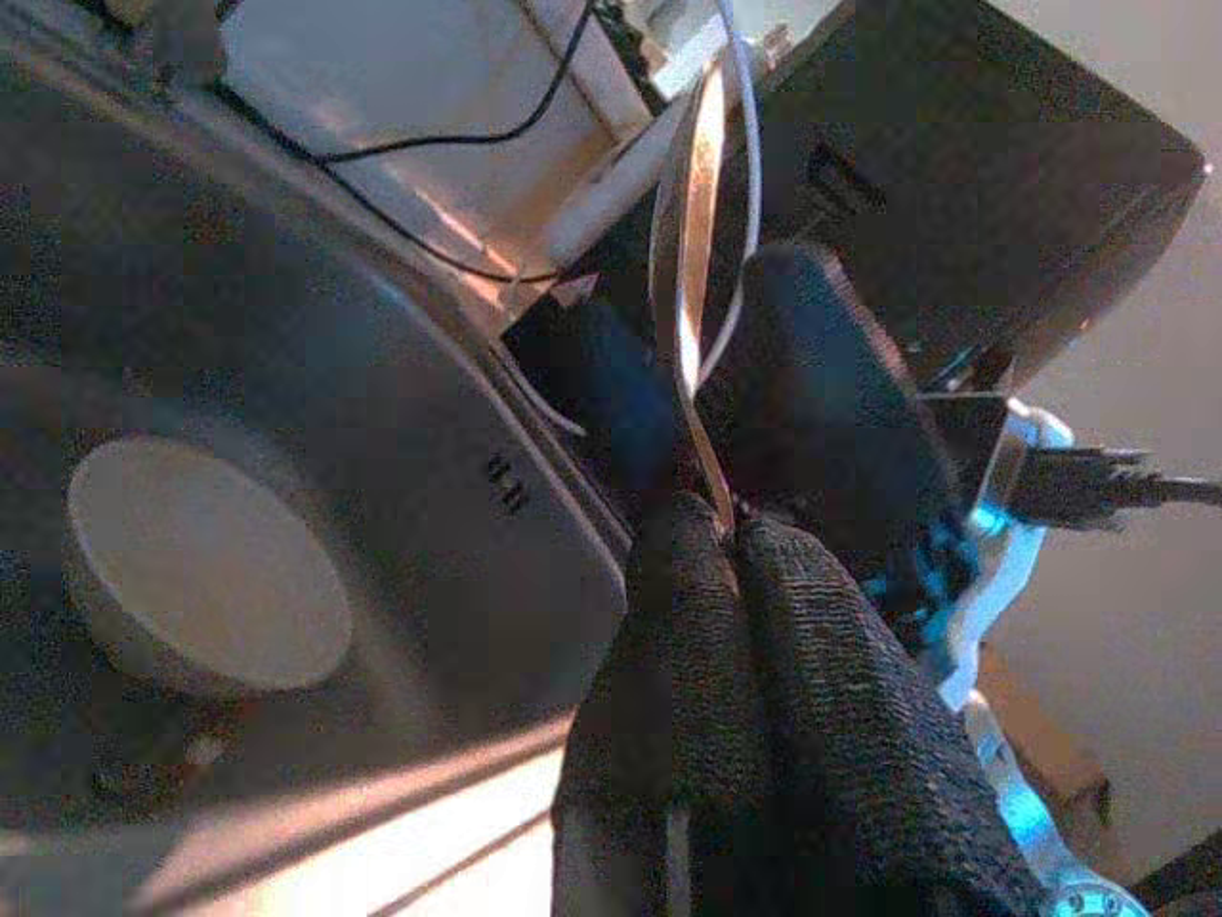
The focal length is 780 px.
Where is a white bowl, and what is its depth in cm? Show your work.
Pixel: (199, 562)
Edge pixels: (67, 528), (352, 623)
Size in the image = √((352 - 67)² + (623 - 528)²) = 300 px
Physical size ≈ 15.2 cm
Distance = focal length · physical size / size in the image = 780 · 15.2 / 300 = 39.5 cm
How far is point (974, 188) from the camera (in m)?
0.518
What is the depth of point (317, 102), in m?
0.541
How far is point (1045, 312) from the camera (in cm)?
49.7
